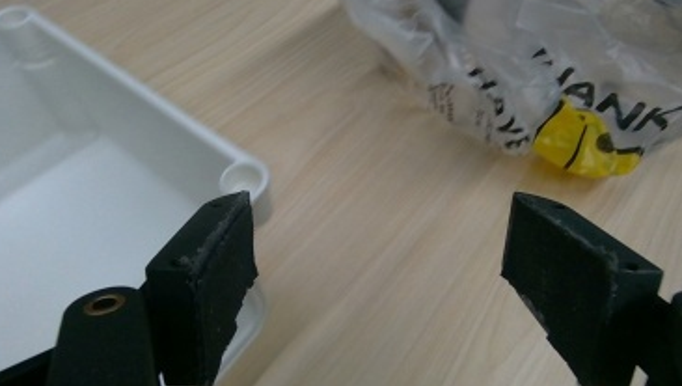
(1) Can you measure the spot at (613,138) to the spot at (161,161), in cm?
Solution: 28
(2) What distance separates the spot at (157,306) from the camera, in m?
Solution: 0.07
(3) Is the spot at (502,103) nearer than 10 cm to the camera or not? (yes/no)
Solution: No
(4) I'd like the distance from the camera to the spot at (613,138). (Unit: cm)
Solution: 26
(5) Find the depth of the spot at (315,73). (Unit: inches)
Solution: 12
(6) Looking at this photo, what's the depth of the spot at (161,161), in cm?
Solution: 23
